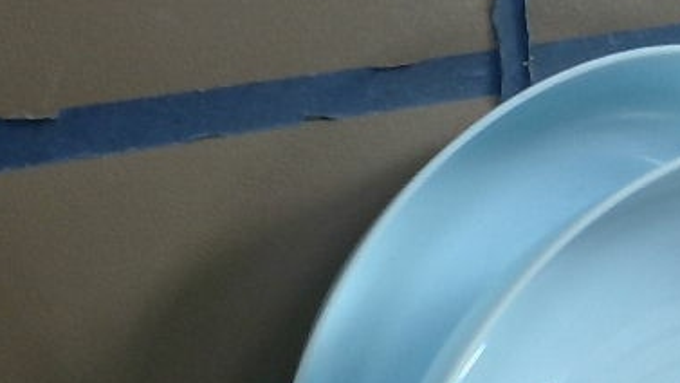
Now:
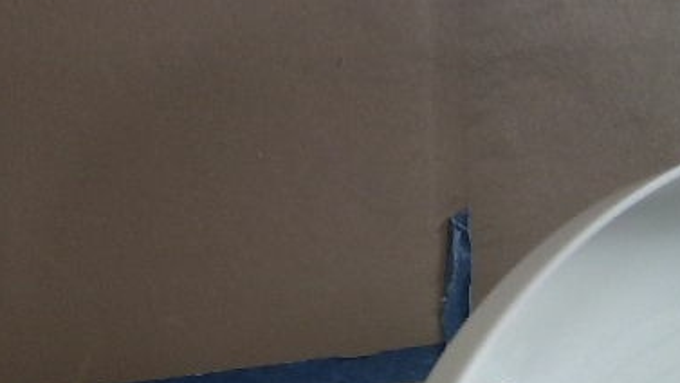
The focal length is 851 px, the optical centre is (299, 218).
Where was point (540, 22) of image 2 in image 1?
out of view
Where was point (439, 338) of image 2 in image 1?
[492, 45]
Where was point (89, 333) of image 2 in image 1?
[56, 35]
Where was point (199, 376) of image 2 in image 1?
[203, 92]
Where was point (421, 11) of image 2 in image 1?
out of view
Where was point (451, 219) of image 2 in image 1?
out of view
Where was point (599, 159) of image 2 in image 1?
out of view
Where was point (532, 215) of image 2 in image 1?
out of view
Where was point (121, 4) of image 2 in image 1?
out of view
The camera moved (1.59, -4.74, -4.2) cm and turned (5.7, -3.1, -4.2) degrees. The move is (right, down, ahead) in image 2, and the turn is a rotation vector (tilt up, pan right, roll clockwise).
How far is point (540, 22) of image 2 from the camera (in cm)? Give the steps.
In image 1: out of view, so can't triangulate
Estimated depth ≈ 22.7 cm
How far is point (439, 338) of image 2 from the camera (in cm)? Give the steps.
In image 1: (492, 45)
Lens distortion: small
With the camera's turn undone = (492, 45) rotated by (-5.7, 3.1, 4.2) degrees = (547, 146)
Parallax in y = 146 − 338 = -192 px
Pixels from centre = 146 − 218 = -72 px
Depth = (focal length × move down − pixels from centre × move ahead) / parallax = (851 × (-4.74) − (-72) × (-4.2)) / (-192) = (-4033.74 − 302.4) / (-192) = -4336.14 / (-192) = 22.6 cm
